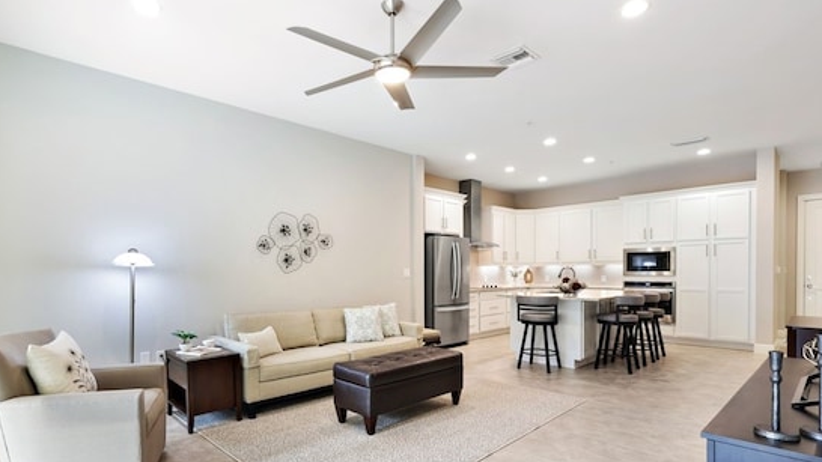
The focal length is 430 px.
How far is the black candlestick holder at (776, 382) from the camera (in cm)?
134.7
